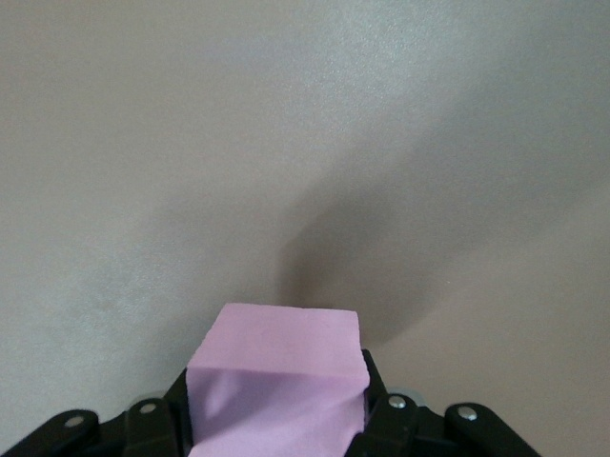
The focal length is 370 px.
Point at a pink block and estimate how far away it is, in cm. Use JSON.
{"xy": [278, 375], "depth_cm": 12.2}
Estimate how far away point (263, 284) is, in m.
0.218
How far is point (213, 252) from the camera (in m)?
0.214
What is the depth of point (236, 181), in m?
0.206
